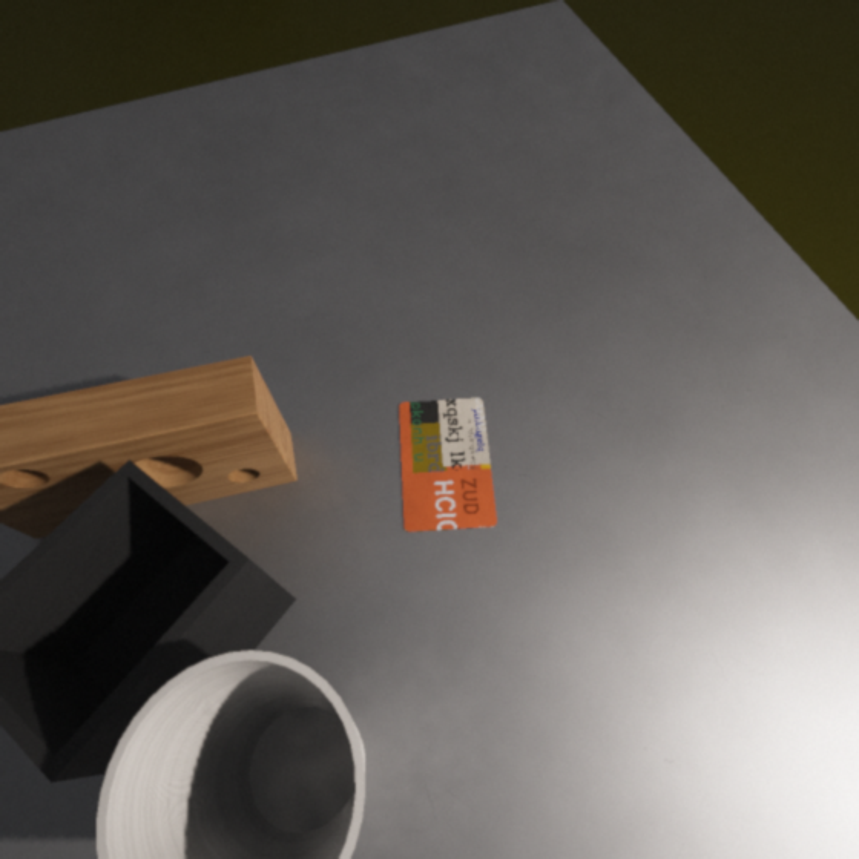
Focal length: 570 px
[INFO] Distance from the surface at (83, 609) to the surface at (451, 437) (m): 0.215
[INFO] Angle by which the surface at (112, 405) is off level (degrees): 0
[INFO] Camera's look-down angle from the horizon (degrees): 63
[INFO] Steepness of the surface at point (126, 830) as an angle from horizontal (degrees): 83
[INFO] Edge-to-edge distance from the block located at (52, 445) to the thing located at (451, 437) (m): 0.063
